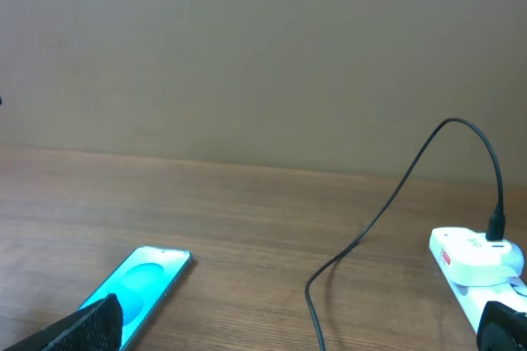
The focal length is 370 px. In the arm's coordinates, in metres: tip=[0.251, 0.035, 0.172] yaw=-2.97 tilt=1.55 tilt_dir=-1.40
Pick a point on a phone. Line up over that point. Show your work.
Phone: pixel (142, 279)
Spot straight below the gripper: below the image
Error right in the image ~ -0.158 m
Error up in the image ~ 0.219 m
Image right, in the arm's axes = (cos(yaw), sin(yaw)) = (cos(-2.97), sin(-2.97)) = (-0.985, -0.171)
Image up, in the arm's axes = (-sin(yaw), cos(yaw)) = (0.171, -0.985)
Move = error right * image right + error up * image up = -0.158 * (-0.985, -0.171) + 0.219 * (0.171, -0.985) = (0.193, -0.189) m
Target = tip + move = (0.251, 0.035) + (0.193, -0.189) = (0.444, -0.154) m
Length of the move = sqrt(0.193**2 + (-0.189)**2) = 0.270 m
Already lined up (within 0.02 m)? 0.270 >= 0.02, so no
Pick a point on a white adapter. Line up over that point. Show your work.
White adapter: pixel (480, 263)
Spot straight below the gripper: below the image
Error right in the image ~ 0.162 m
Error up in the image ~ 0.199 m
Image right, in the arm's axes = (cos(yaw), sin(yaw)) = (cos(-2.97), sin(-2.97)) = (-0.985, -0.171)
Image up, in the arm's axes = (-sin(yaw), cos(yaw)) = (0.171, -0.985)
Move = error right * image right + error up * image up = 0.162 * (-0.985, -0.171) + 0.199 * (0.171, -0.985) = (-0.126, -0.224) m
Target = tip + move = (0.251, 0.035) + (-0.126, -0.224) = (0.125, -0.189) m
Length of the move = sqrt((-0.126)**2 + (-0.224)**2) = 0.257 m
Already lined up (within 0.02 m)? 0.257 >= 0.02, so no
